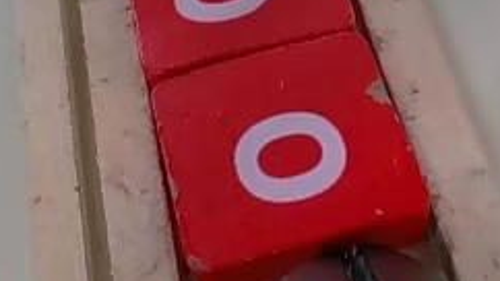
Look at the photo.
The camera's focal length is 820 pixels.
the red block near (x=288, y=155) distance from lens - 103 millimetres.
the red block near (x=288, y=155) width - 30 millimetres.
